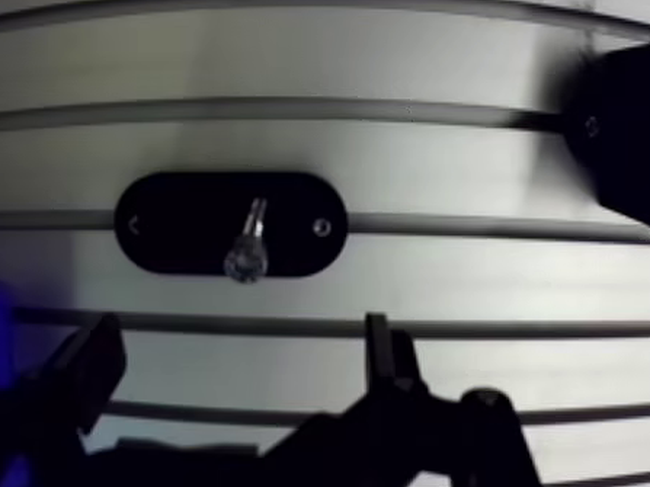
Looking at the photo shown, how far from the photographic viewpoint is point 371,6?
230 millimetres

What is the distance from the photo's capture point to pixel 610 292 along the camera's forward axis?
0.25 metres

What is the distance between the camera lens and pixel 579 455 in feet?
0.90

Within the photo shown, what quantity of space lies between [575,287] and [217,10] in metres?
0.21

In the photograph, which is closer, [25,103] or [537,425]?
[25,103]

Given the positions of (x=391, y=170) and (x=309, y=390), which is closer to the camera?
(x=391, y=170)

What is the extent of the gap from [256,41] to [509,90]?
0.11 metres

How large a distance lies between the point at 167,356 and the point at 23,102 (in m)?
0.14

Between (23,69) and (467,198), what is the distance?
0.718 feet

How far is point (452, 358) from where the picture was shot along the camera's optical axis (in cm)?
26.0

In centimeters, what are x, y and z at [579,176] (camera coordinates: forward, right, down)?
(23.9, 11.8, -3.2)

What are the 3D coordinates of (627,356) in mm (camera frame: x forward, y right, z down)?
(259, 160, 59)

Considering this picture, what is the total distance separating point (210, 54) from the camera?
230 millimetres

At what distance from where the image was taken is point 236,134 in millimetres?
239

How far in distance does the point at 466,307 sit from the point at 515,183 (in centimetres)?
6.2

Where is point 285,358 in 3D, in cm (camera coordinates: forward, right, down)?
(26.2, -1.9, 5.5)

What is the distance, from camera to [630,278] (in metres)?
0.25

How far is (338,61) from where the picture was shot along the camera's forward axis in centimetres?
23.0

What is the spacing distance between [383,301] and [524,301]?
0.224ft

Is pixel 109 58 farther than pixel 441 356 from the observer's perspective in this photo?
No

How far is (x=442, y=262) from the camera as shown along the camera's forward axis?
0.25 m
